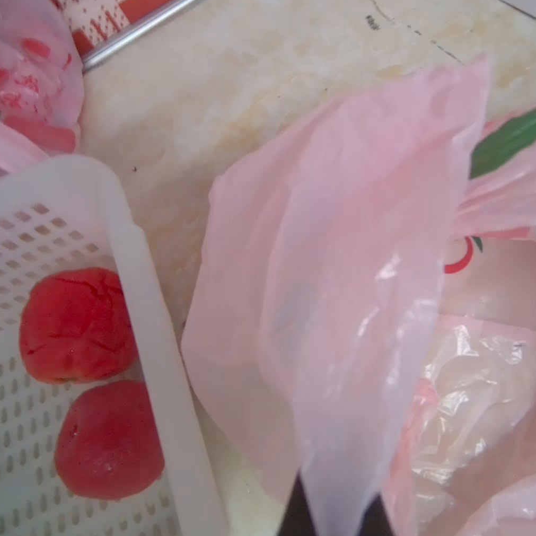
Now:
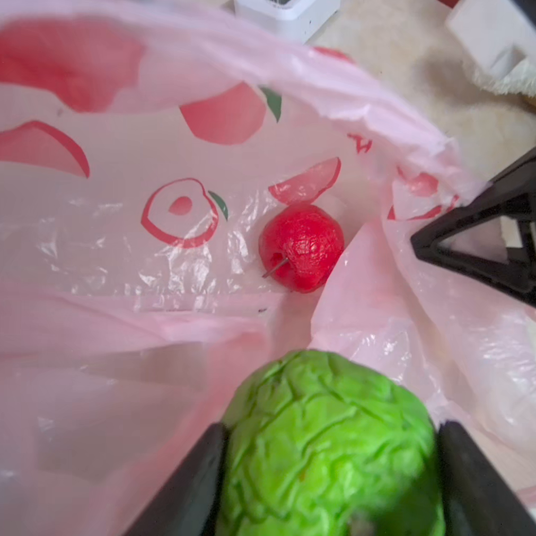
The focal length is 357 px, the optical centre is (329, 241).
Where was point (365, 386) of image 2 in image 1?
moved
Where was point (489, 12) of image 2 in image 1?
moved
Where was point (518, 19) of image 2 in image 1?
moved
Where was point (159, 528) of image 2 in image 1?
on the gripper
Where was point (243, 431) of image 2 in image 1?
moved
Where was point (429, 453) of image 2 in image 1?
moved
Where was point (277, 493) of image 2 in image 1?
moved
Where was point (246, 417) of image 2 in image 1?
moved
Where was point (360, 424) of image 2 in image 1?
moved
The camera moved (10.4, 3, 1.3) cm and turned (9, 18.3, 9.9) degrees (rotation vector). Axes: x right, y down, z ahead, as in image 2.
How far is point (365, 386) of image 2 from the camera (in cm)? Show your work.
Match in image 1: it moved, so can't triangulate
Depth by eye ≈ 8.3 cm
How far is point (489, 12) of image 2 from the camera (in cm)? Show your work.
Match in image 1: it moved, so can't triangulate
Depth by eye ≈ 12.0 cm
